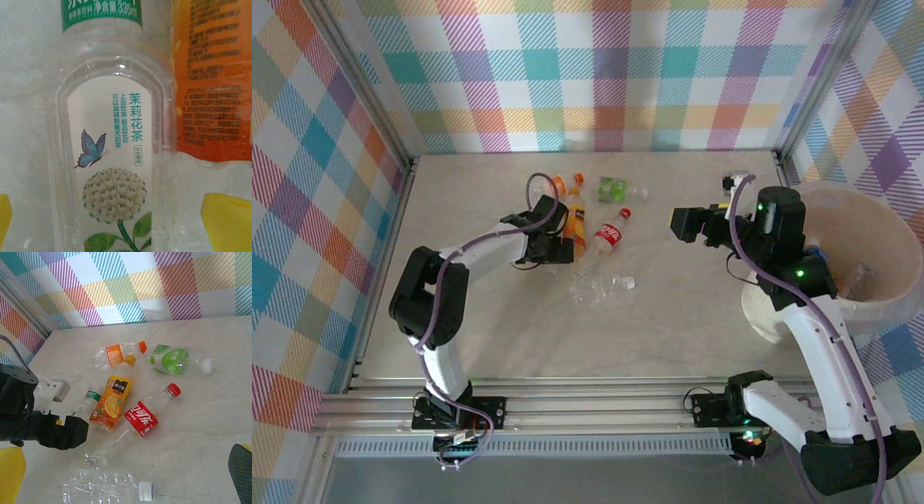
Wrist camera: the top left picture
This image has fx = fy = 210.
With depth held fixed, what translation aligns the gripper with the orange-labelled bottle at <222, 79>? Answer in centimeters. Answer in JSON. Positive means right and down. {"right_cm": 4.6, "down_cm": -5.4}
Approach-axis distance from fingertips to the orange-labelled bottle at <222, 79>, please. Answer in centimeters. Answer in JSON. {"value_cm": 1.3}
